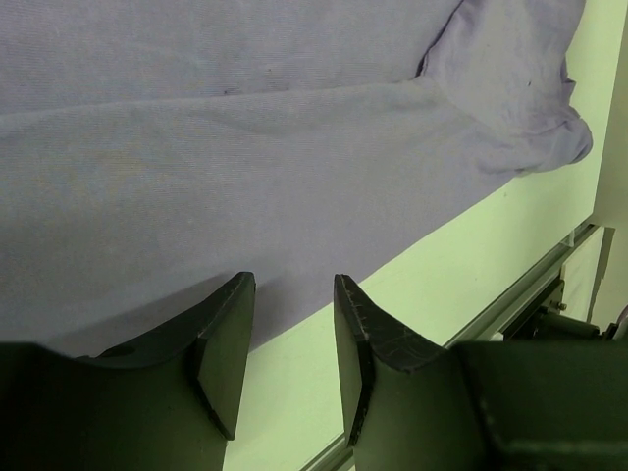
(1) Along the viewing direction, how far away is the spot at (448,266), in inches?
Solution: approx. 11.7 inches
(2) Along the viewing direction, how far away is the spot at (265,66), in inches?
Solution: approx. 6.0 inches
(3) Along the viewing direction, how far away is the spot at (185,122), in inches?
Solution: approx. 5.3 inches
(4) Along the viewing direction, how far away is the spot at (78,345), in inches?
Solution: approx. 5.0 inches
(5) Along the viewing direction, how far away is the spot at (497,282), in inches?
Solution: approx. 14.8 inches
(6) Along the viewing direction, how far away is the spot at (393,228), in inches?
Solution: approx. 9.2 inches
